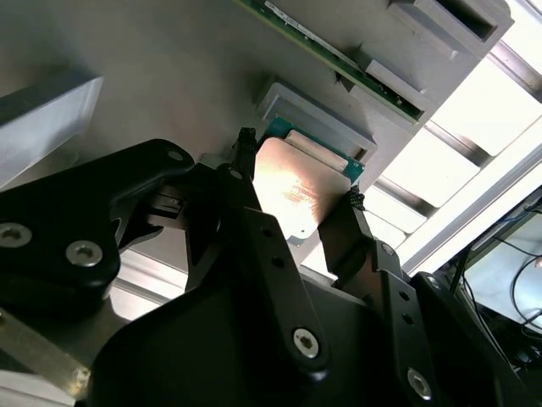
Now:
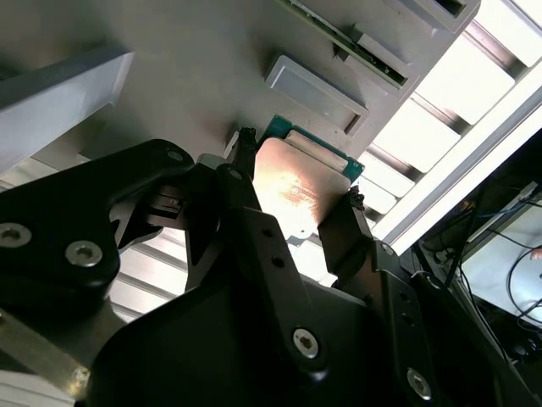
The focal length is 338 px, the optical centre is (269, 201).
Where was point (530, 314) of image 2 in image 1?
[534, 321]
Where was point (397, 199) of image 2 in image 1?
[407, 235]
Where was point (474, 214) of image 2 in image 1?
hidden
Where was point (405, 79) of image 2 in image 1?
[421, 112]
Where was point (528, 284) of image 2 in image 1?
[532, 292]
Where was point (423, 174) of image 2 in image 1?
[436, 208]
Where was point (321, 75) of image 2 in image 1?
[321, 103]
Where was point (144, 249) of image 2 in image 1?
[126, 286]
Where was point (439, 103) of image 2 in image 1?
[456, 130]
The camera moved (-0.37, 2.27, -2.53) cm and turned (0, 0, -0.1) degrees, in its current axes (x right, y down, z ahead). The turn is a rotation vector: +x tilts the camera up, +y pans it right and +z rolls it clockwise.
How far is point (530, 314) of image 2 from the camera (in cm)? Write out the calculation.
Same point in image 1: (534, 321)
Lens distortion: small
With the camera's turn undone = (534, 321) rotated by (0, 0, 0.1) degrees = (534, 321)
Disparity in y = 321 - 314 = 7 px, too small to triangulate
Depth ≈ 135.7 cm
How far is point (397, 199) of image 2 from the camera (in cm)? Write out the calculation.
Same point in image 1: (407, 235)
Lens distortion: small
With the camera's turn undone = (407, 235) rotated by (0, 0, 0.1) degrees = (407, 235)
Disparity in y = 235 - 199 = 36 px
Pixels from centre = 235 - 201 = 34 px
Depth = (focal length × move down - pixels from centre × move ahead) / disparity = (338 × 2.27 - 34 × (-2.53)) / 36 = (767.26 - (-86.02)) / 36 = 853.28 / 36 = 23.7 cm
